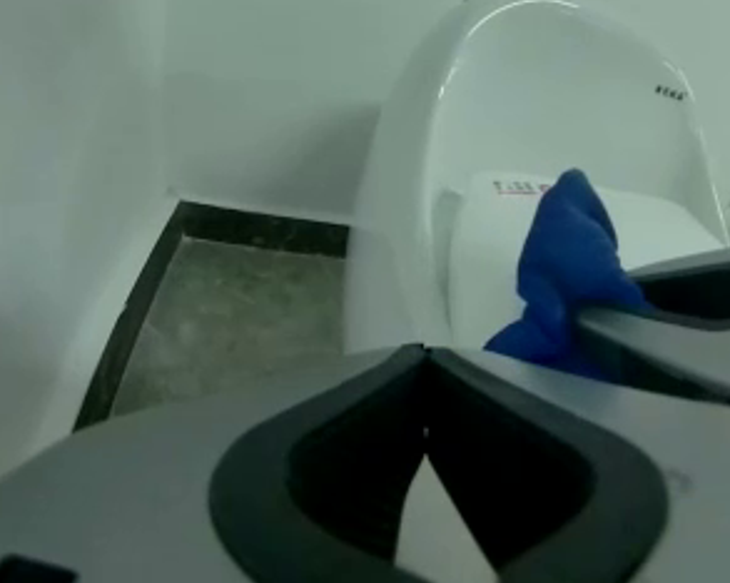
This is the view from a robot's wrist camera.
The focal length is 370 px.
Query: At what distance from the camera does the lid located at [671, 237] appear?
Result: 300 mm, roughly.
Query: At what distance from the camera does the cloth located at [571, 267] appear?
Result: 162 mm, roughly.
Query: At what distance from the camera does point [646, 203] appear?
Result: 331 mm, roughly.
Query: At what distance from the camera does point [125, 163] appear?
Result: 516 mm, roughly.
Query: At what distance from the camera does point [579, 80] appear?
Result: 297 mm, roughly.
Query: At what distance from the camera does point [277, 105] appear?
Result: 584 mm, roughly.
